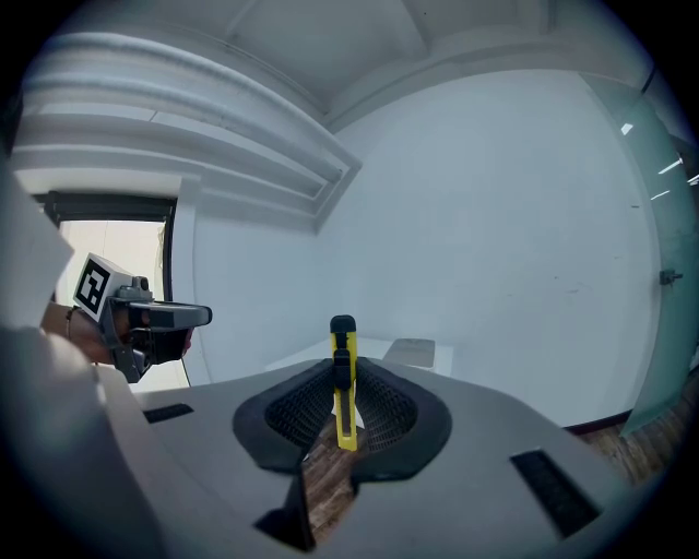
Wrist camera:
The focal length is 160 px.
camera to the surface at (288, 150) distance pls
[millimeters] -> It's 847 mm away.
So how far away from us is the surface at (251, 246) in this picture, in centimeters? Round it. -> 94 cm from the camera.
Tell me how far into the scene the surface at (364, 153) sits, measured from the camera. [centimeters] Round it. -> Its depth is about 107 cm.
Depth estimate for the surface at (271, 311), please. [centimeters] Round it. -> Its depth is about 100 cm.
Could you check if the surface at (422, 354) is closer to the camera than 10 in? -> No.
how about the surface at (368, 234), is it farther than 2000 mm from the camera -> No.
